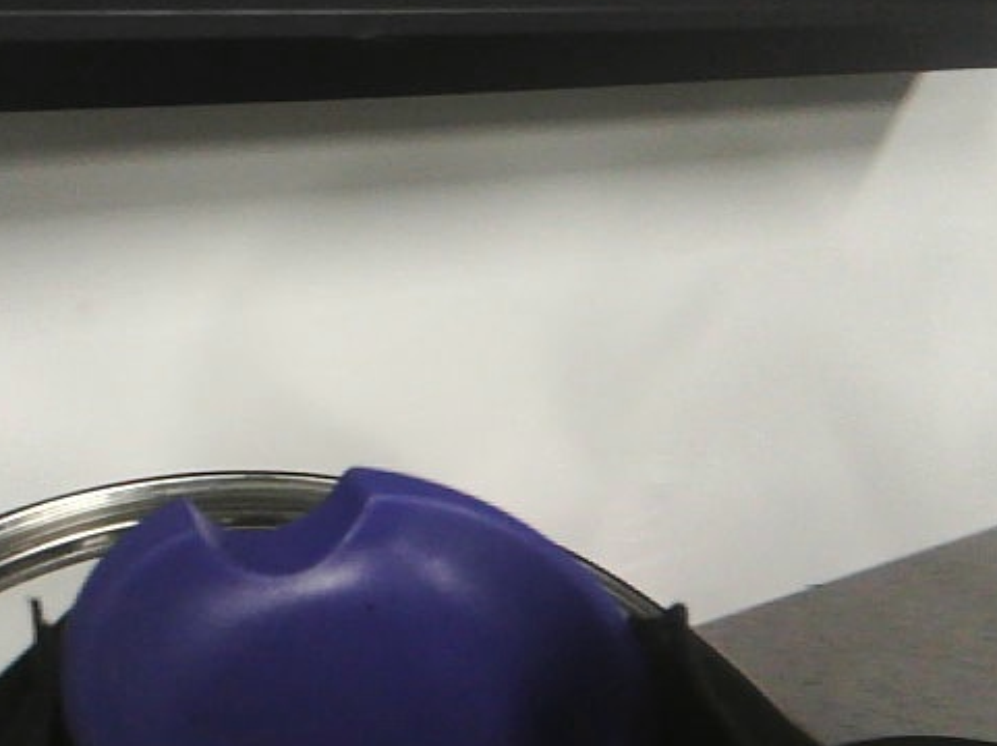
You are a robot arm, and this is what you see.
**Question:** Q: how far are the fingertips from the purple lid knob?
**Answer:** approx. 0.5 in

